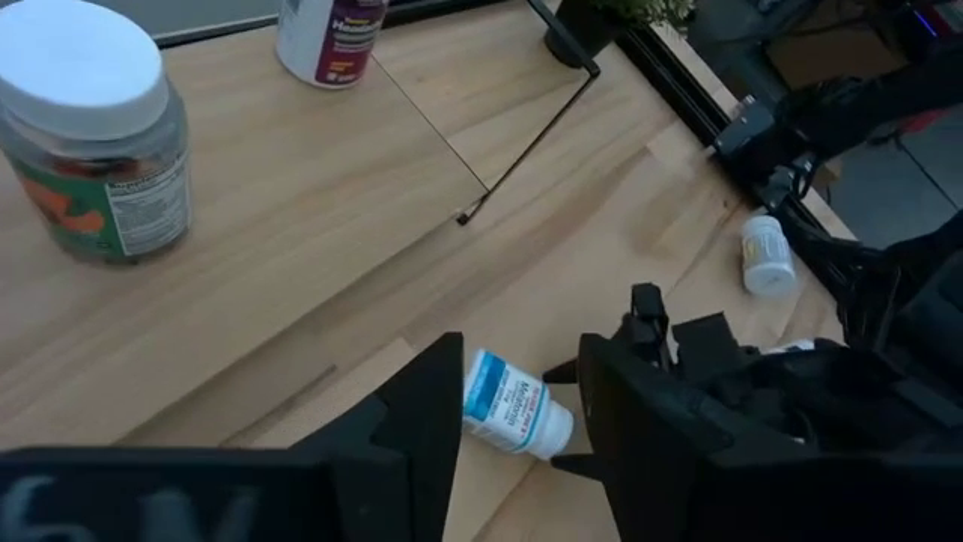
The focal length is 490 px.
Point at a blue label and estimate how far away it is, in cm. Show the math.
Location: (486, 383)
Edges: (474, 417), (495, 357)
Span in the image = √((495 − 474)² + (417 − 357)²) = 64 px
Physical span ≈ 4.3 cm
Distance from the camera = focal length × physical span ÷ span in the image = 490 × 4.3 ÷ 64 = 32.9 cm
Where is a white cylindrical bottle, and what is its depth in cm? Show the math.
Location: (513, 414)
Edges: (497, 446), (532, 376)
Span in the image = √((532 − 497)² + (446 − 376)²) = 78 px
Physical span ≈ 5.3 cm
Distance from the camera = focal length × physical span ÷ span in the image = 490 × 5.3 ÷ 78 = 33.3 cm
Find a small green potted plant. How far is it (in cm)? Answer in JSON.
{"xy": [596, 32], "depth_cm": 56.3}
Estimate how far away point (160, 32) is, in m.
0.34
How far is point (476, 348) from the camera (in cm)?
37.8
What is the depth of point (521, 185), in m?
0.47
